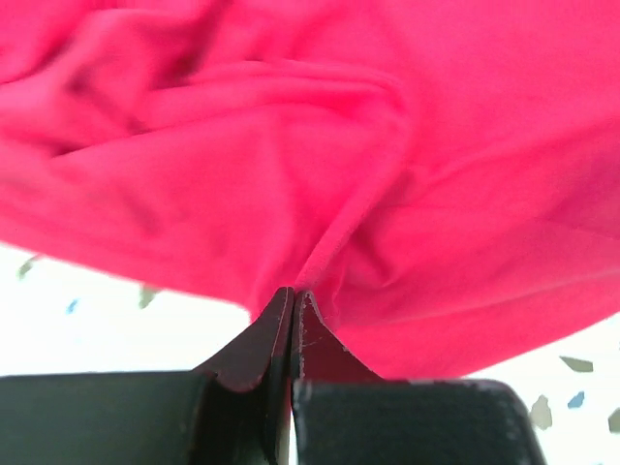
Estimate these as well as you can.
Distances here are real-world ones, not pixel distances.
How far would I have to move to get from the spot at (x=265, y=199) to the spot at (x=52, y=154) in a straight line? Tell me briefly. It's about 10.8cm.
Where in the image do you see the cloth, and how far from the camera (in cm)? (x=320, y=174), 18.1cm
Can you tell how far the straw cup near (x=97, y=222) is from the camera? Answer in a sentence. I can't tell, because I don't see any straw cup.
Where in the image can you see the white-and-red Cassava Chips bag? This photo doesn't show any white-and-red Cassava Chips bag.
